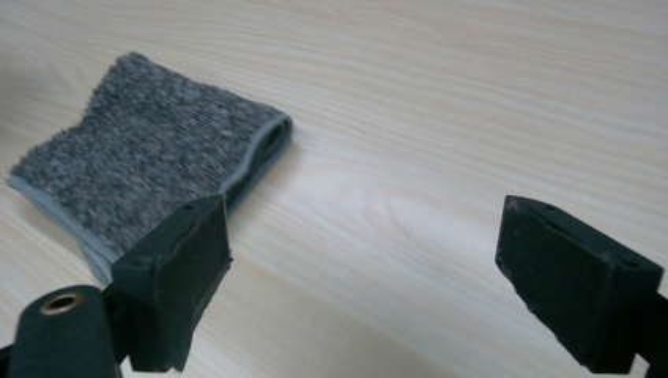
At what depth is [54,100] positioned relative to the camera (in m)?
0.294

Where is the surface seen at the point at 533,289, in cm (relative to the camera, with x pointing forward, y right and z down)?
(8.4, 4.9, 2.5)

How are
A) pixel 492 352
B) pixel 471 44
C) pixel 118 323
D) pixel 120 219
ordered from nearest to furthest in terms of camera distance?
pixel 118 323 → pixel 492 352 → pixel 120 219 → pixel 471 44

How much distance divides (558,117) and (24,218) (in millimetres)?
359

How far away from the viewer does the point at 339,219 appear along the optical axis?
0.199m

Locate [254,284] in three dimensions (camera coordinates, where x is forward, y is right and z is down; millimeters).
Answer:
(183, -42, 51)

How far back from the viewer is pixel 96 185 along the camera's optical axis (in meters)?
0.203

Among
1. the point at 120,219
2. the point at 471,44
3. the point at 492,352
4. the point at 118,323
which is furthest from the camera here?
the point at 471,44

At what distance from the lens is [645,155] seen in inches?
7.93

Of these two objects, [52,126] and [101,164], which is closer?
[101,164]

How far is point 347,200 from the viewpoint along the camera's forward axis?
205mm

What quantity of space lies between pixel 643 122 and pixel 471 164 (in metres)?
0.113

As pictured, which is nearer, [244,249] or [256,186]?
[244,249]

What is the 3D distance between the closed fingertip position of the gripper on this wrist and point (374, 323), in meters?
0.080

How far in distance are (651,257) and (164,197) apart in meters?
0.256

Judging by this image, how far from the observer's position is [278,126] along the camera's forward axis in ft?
0.698

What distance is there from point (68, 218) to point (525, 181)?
0.864 feet

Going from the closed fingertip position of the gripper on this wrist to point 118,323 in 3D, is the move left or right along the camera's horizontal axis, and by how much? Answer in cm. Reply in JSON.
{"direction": "left", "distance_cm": 4.8}

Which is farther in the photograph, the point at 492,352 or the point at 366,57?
the point at 366,57

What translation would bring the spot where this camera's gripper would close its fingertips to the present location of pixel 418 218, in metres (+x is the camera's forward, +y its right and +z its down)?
(0.082, 0.039, 0.010)

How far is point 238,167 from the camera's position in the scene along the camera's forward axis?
0.641 ft

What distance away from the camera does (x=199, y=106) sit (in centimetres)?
21.6

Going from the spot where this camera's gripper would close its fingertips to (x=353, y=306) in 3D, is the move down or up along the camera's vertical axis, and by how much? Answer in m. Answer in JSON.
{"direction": "down", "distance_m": 0.052}

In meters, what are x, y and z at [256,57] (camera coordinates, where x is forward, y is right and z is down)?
(0.296, -0.067, -0.114)

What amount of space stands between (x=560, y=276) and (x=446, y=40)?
254mm

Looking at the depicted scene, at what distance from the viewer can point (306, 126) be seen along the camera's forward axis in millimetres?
243

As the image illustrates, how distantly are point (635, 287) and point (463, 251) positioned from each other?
119mm
